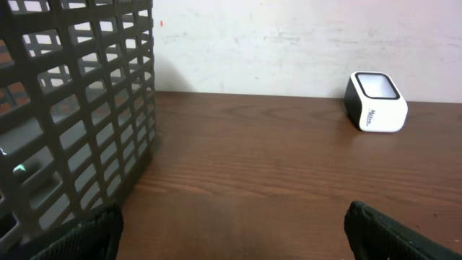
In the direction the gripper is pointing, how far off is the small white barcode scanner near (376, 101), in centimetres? Estimated 34.9 centimetres.
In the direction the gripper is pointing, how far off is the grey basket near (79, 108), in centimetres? Estimated 10.5 centimetres.
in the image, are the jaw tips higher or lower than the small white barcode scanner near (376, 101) In the image, the jaw tips appear lower than the small white barcode scanner near (376, 101).
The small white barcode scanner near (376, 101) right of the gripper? yes
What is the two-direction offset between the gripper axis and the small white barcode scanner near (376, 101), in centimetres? It's 27.2 centimetres right and 7.2 centimetres down.
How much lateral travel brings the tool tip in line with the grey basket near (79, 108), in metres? About 0.122 metres left.
